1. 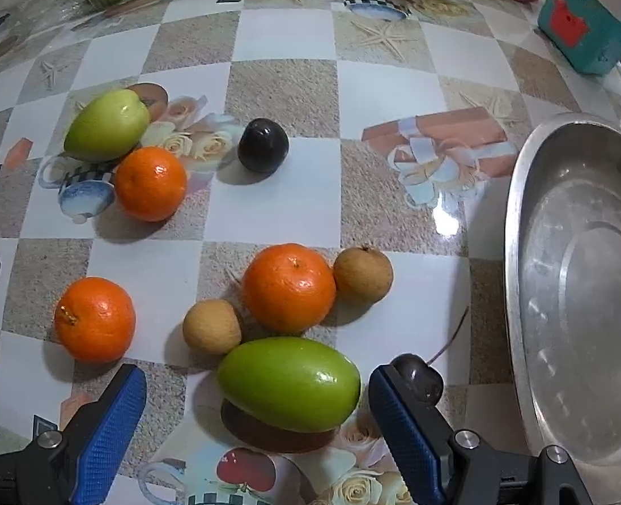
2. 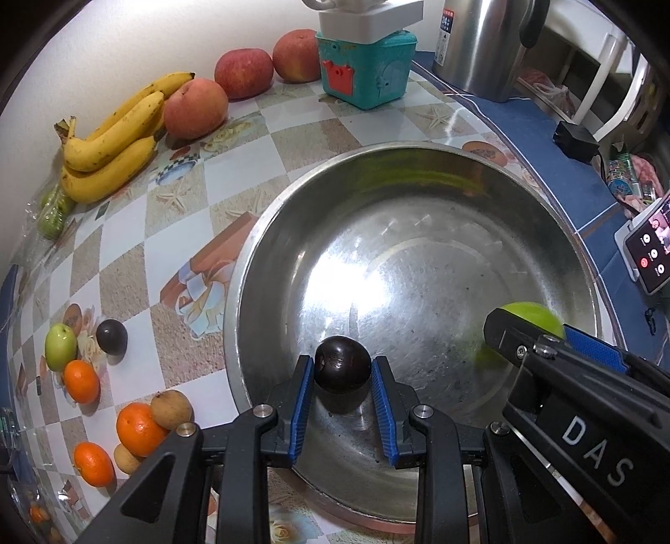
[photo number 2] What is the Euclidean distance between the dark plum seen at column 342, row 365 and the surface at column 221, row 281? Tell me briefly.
About 10.1cm.
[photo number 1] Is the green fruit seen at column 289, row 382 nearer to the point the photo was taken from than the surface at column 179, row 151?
Yes.
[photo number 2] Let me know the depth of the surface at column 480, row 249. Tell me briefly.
It's about 16.1cm away.
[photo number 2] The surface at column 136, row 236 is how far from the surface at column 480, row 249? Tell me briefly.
I'd say 28.3cm.
